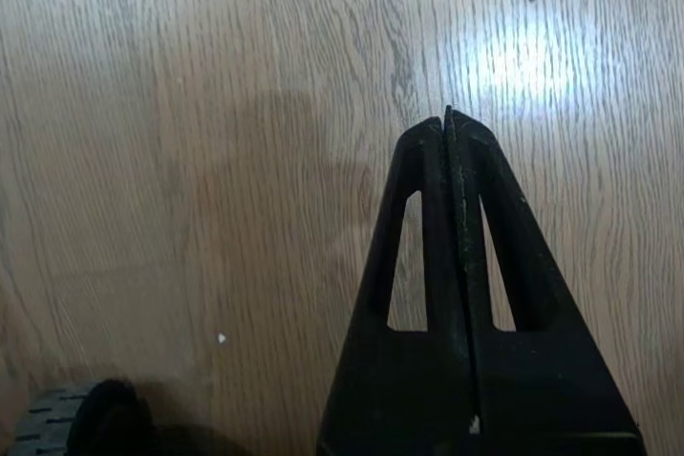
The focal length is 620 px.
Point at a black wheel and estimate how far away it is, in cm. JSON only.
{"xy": [84, 420], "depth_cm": 51.0}
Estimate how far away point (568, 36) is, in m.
0.560
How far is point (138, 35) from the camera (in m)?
0.573
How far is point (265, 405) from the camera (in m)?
0.599
